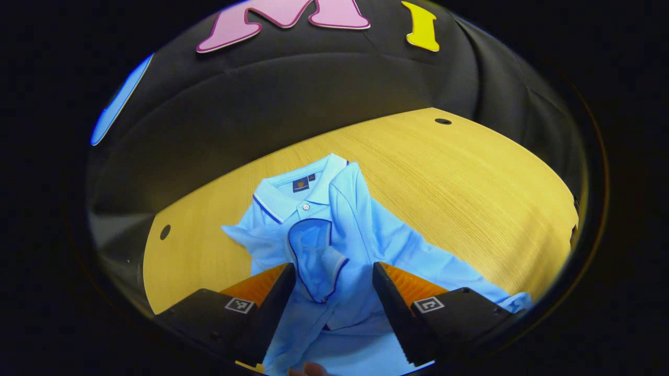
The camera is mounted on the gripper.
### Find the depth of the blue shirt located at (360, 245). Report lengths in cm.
From the viewpoint of this photo, the blue shirt located at (360, 245) is 16.1 centimeters away.

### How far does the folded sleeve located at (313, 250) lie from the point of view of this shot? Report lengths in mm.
The folded sleeve located at (313, 250) appears at a camera distance of 164 millimeters.

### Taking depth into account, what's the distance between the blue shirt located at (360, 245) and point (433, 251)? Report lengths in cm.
Point (433, 251) lies at a distance from the blue shirt located at (360, 245) of about 7.5 centimeters.

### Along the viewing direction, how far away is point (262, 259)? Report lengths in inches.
Looking through the camera, point (262, 259) is about 6.8 inches away.

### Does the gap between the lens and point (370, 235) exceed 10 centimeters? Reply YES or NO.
YES

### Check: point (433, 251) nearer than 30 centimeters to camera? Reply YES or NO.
YES

